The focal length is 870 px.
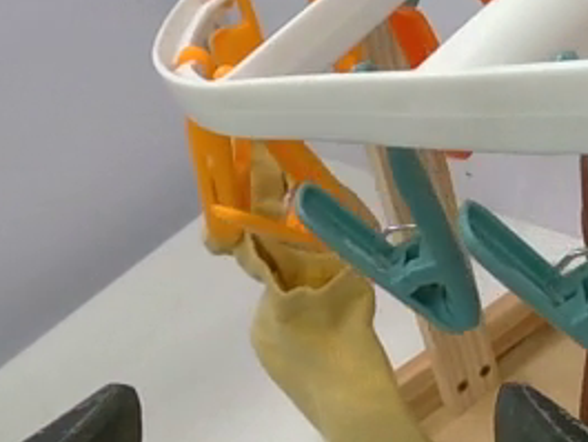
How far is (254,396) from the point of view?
75.2cm

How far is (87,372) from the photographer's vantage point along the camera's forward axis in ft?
2.82

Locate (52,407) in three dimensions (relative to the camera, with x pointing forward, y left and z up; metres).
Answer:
(0.832, 0.231, -0.179)

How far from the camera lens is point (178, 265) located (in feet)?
3.13

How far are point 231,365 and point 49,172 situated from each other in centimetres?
32.3

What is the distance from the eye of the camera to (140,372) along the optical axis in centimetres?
83.1

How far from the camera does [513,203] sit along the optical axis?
0.83 m

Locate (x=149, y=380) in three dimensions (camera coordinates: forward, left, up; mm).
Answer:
(814, 135, -150)

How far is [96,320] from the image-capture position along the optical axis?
92.0 centimetres

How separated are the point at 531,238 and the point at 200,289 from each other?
1.111 ft

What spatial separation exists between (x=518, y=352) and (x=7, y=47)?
23.41 inches

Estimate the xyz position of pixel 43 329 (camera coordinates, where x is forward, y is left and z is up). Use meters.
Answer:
(1.001, 0.286, -0.125)

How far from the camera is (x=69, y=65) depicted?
947 mm

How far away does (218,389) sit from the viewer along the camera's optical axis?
77.5cm

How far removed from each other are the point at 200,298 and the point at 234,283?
0.122ft

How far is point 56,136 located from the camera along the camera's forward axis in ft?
3.14
